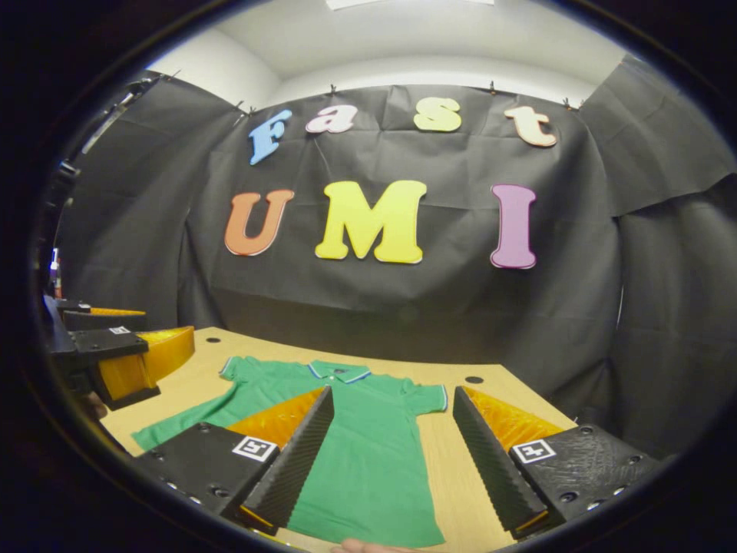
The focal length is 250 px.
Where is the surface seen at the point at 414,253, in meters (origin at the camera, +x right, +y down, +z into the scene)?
(0.141, -0.081, 0.752)

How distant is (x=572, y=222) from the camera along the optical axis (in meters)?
0.608

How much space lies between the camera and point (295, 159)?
919 millimetres

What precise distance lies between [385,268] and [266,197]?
1.983 ft

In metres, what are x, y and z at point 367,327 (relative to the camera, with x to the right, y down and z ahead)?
(-0.006, 0.185, 0.771)

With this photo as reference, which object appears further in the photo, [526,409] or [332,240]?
[332,240]

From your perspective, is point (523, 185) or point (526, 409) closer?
point (526, 409)

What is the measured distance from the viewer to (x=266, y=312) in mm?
830

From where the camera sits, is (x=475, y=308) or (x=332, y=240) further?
(x=332, y=240)

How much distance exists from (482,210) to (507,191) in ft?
0.414

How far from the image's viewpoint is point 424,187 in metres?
0.783

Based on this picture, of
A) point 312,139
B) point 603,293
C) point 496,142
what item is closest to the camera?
point 603,293

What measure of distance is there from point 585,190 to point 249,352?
53.21 inches

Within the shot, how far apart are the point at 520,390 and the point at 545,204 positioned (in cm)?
67.7

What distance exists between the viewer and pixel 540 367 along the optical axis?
0.612m

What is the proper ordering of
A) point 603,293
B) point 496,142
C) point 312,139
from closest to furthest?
1. point 603,293
2. point 496,142
3. point 312,139

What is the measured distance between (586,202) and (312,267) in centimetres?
103.9

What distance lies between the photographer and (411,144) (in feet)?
2.718

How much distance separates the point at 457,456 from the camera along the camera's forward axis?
0.896 ft

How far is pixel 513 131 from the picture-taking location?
71.2 centimetres

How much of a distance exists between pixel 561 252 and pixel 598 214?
0.885ft

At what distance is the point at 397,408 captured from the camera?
439mm

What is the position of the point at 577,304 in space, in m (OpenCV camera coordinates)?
(0.675, 0.100, 0.579)
